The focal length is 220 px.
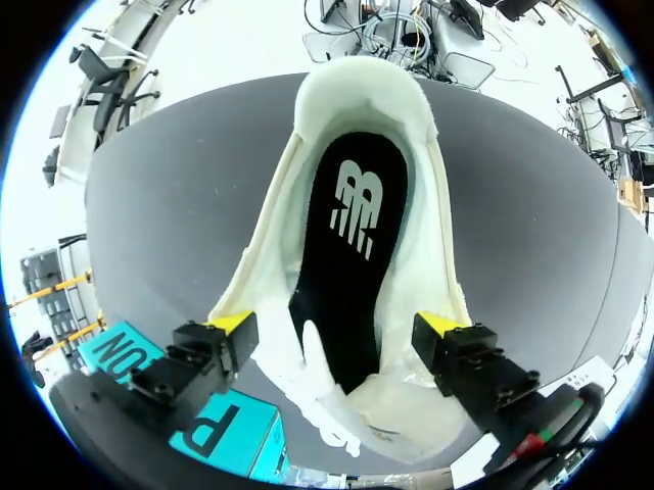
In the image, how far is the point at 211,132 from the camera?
0.606ft

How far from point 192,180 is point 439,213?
236 mm

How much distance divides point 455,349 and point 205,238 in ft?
0.759

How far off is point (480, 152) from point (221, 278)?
0.936 ft

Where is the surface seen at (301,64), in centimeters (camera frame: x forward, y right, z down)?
(85.1, -15.7, -92.8)

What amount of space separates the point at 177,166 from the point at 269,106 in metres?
0.133

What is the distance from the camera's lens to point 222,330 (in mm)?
72

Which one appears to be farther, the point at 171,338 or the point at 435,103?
the point at 171,338

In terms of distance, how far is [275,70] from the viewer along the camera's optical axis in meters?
0.885

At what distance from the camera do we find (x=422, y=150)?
0.279ft

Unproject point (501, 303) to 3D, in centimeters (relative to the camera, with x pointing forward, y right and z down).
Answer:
(16.4, 17.5, 6.6)

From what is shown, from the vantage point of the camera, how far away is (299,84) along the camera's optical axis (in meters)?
0.164

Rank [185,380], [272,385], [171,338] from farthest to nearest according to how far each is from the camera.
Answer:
[171,338]
[272,385]
[185,380]

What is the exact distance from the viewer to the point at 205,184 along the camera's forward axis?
0.635 feet

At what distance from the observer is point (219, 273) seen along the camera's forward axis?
20.5 cm

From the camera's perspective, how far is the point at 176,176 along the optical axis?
0.199 meters

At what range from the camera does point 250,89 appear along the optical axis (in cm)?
17.2

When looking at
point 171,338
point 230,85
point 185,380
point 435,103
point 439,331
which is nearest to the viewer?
point 185,380

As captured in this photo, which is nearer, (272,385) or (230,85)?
(230,85)

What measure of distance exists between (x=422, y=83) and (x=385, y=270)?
0.565 ft

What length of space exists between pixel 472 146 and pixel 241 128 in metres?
0.219

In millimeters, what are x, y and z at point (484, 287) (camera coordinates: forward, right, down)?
(166, 147, 45)

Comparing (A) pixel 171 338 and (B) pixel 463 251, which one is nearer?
(B) pixel 463 251
